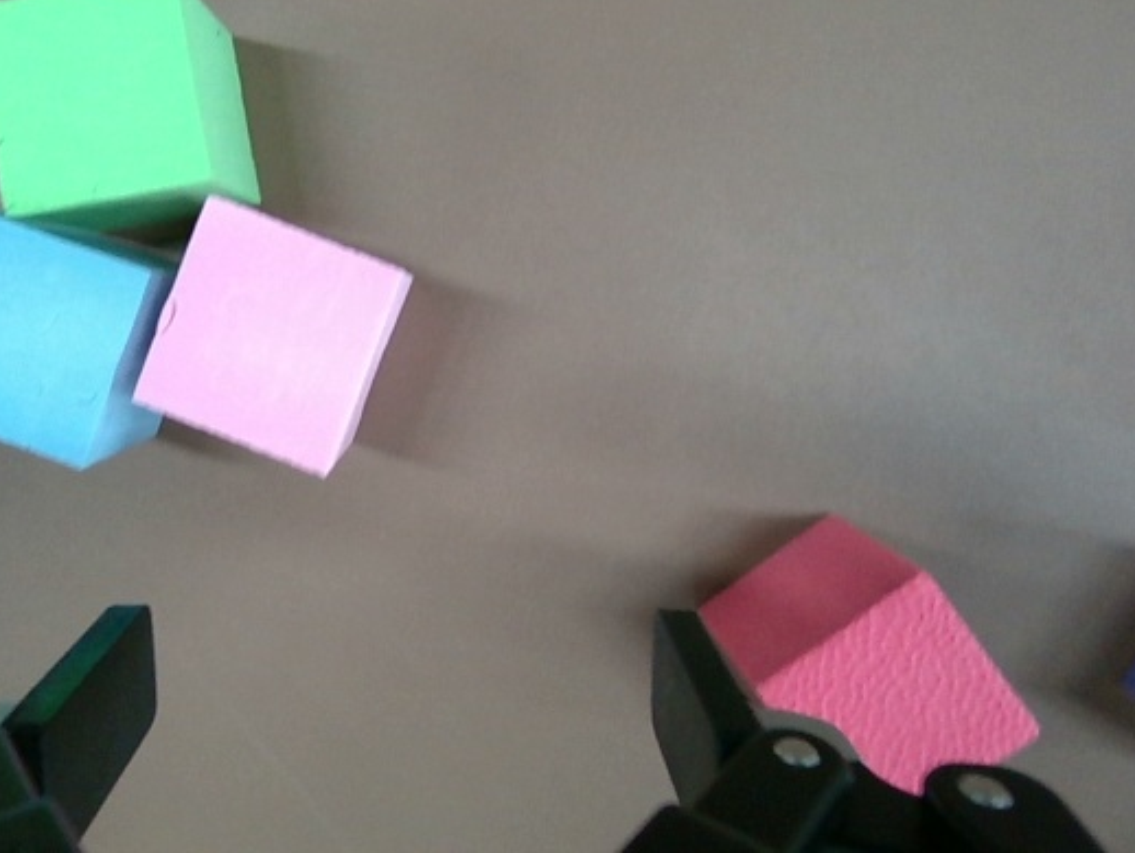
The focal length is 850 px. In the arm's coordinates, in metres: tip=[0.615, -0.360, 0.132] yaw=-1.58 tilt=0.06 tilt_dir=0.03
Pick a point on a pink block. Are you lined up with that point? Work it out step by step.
Pink block: pixel (840, 632)
Spot straight below the gripper: (429, 500)
Error right in the picture ≈ 0.119 m
Error up in the picture ≈ -0.026 m
Picture right, in the arm's axes = (cos(yaw), sin(yaw)) = (cos(-1.58), sin(-1.58)) = (-0.009, -1.000)
Picture up, in the arm's axes = (-sin(yaw), cos(yaw)) = (1.000, -0.009)
Move = error right × picture right + error up × picture up = 0.119 × (-0.009, -1.000) + (-0.026) × (1.000, -0.009) = (-0.027, -0.119) m
Goal = tip + move = (0.615, -0.360) + (-0.027, -0.119) = (0.588, -0.479) m
Length of the move = √((-0.027)² + (-0.119)²) = 0.122 m
Lined up (within 0.02 m)? 0.122 ≥ 0.02, so no
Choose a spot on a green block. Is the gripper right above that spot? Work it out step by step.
Green block: pixel (110, 75)
Spot straight below the gripper: (429, 500)
Error right in the picture ≈ -0.083 m
Error up in the picture ≈ 0.134 m
Picture right, in the arm's axes = (cos(yaw), sin(yaw)) = (cos(-1.58), sin(-1.58)) = (-0.009, -1.000)
Picture up, in the arm's axes = (-sin(yaw), cos(yaw)) = (1.000, -0.009)
Move = error right × picture right + error up × picture up = -0.083 × (-0.009, -1.000) + 0.134 × (1.000, -0.009) = (0.135, 0.082) m
Goal = tip + move = (0.615, -0.360) + (0.135, 0.082) = (0.750, -0.278) m
Length of the move = √(0.135² + 0.082²) = 0.158 m
Lined up (within 0.02 m)? 0.158 ≥ 0.02, so no
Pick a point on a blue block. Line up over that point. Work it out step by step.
Blue block: pixel (38, 325)
Spot straight below the gripper: (429, 500)
Error right in the picture ≈ -0.108 m
Error up in the picture ≈ 0.065 m
Picture right, in the arm's axes = (cos(yaw), sin(yaw)) = (cos(-1.58), sin(-1.58)) = (-0.009, -1.000)
Picture up, in the arm's axes = (-sin(yaw), cos(yaw)) = (1.000, -0.009)
Move = error right × picture right + error up × picture up = -0.108 × (-0.009, -1.000) + 0.065 × (1.000, -0.009) = (0.066, 0.107) m
Goal = tip + move = (0.615, -0.360) + (0.066, 0.107) = (0.681, -0.253) m
Length of the move = √(0.066² + 0.107²) = 0.126 m
Lined up already (within 0.02 m)? 0.126 ≥ 0.02, so no
